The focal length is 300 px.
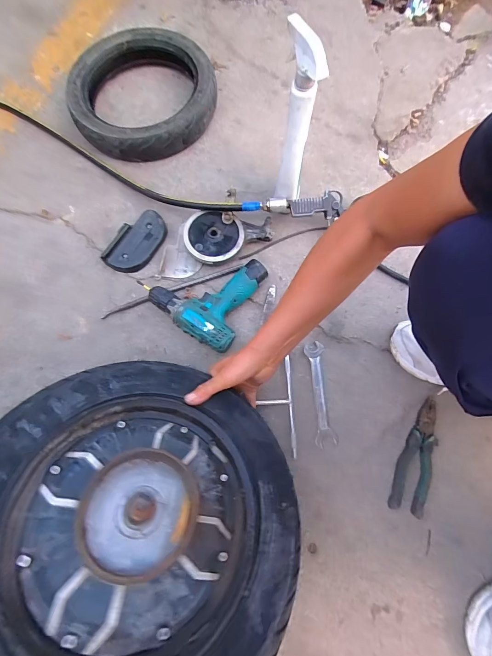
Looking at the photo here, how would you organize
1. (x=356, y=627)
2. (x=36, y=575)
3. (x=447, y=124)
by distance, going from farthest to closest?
1. (x=447, y=124)
2. (x=356, y=627)
3. (x=36, y=575)

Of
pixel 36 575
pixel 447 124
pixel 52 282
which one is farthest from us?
pixel 447 124

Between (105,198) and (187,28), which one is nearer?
(105,198)

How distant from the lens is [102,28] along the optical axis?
0.81m

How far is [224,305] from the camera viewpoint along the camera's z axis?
0.57 metres

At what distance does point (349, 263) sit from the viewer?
1.195 ft

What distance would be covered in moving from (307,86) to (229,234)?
0.897 ft

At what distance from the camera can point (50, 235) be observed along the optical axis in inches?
25.80

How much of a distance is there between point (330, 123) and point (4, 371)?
89.7 cm

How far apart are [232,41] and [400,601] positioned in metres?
1.23

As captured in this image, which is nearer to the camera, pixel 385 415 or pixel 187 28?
pixel 385 415

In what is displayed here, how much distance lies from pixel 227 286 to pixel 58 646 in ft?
1.62

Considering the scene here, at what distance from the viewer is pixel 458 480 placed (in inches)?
20.38

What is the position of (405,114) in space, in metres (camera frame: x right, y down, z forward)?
(0.401, -0.535, 0.755)

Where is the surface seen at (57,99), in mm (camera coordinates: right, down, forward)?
(-475, -576, 759)

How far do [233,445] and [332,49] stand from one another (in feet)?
3.29

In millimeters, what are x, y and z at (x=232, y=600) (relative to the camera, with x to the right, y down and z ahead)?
(-14, 281, 311)

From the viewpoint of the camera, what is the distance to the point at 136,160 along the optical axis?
0.68m

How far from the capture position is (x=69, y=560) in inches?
11.42

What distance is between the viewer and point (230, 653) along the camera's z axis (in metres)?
0.28

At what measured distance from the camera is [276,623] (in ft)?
0.99

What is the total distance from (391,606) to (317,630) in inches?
4.78

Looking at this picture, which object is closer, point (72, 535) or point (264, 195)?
point (72, 535)
